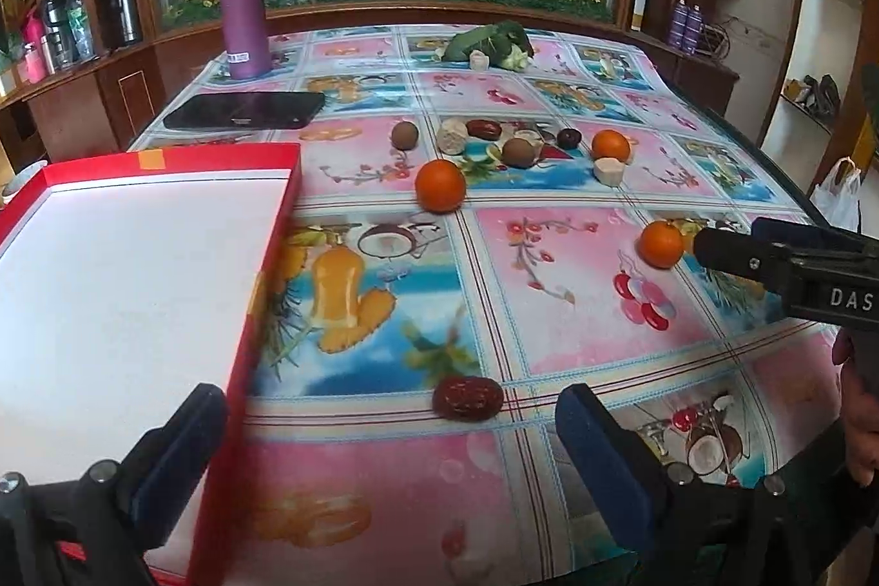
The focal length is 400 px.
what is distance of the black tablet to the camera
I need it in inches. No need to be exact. ~14 inches
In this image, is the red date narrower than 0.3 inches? Nope
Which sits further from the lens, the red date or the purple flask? The purple flask
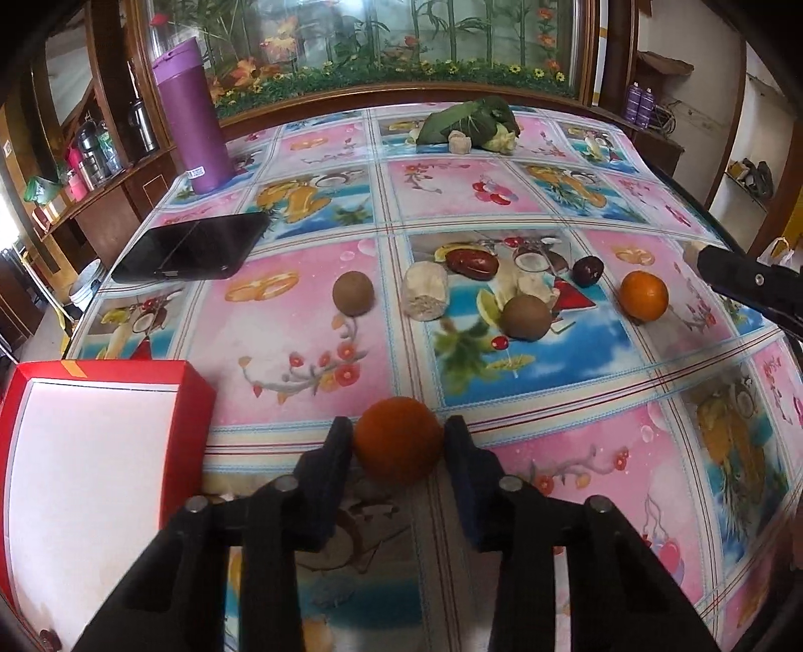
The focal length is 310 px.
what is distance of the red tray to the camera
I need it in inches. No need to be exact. ~5 inches
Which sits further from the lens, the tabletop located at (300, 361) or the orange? The tabletop
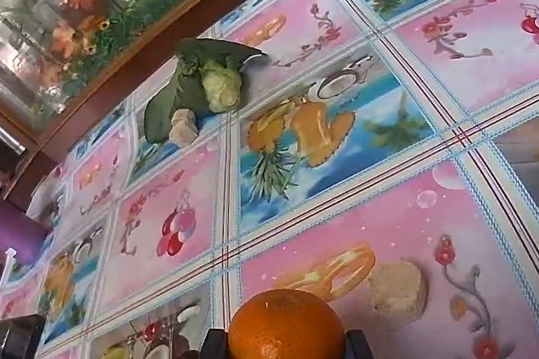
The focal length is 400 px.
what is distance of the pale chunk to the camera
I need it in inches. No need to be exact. ~6 inches
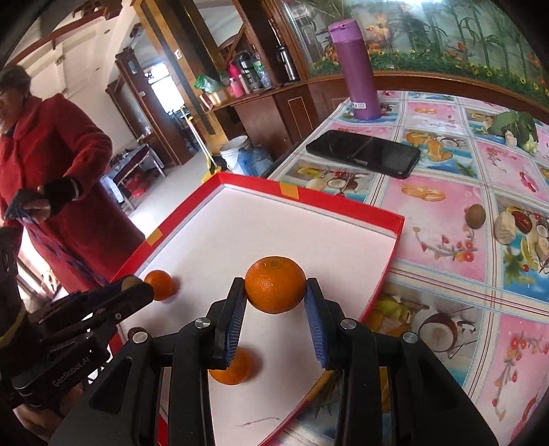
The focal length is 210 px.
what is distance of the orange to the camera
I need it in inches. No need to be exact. ~4 inches
